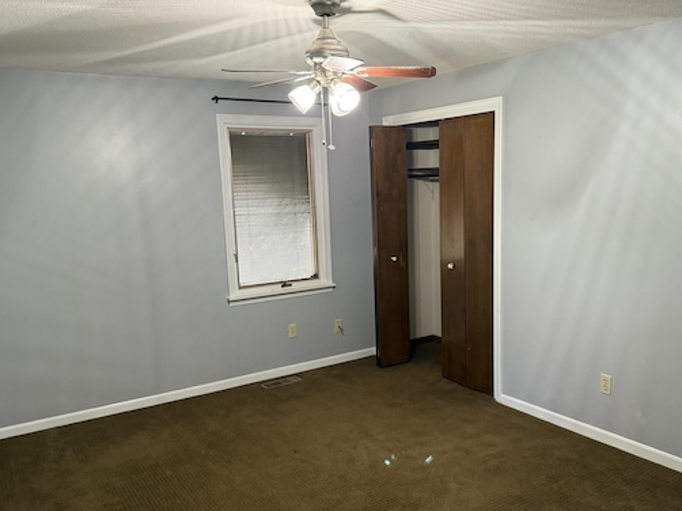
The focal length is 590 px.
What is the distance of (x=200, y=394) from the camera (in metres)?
4.53

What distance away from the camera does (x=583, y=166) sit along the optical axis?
3431 millimetres

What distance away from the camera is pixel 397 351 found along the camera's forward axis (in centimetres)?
502

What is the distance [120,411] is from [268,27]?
2.86 m

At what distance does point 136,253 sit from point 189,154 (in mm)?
816

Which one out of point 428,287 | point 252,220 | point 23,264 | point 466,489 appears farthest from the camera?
point 428,287

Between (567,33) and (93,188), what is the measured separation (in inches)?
123

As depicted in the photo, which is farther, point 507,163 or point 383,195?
point 383,195

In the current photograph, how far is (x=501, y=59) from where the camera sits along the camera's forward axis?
12.6 ft

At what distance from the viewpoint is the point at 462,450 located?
338 cm

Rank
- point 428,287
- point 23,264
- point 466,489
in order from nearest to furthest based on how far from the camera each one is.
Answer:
1. point 466,489
2. point 23,264
3. point 428,287

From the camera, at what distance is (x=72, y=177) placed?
4.00 m

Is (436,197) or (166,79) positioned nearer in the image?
(166,79)

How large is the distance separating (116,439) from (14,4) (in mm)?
2574

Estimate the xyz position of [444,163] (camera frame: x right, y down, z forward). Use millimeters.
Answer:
(781, -685, 4395)

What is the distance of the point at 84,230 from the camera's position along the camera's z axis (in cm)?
406

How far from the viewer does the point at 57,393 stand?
405 cm

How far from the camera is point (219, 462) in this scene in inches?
134

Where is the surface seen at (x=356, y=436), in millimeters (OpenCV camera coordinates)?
(99, 1138, 3641)

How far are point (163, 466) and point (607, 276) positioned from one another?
2795 millimetres

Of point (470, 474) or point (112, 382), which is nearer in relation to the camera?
point (470, 474)

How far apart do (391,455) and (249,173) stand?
2.47 metres

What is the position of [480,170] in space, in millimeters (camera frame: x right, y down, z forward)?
(985, -598, 4128)
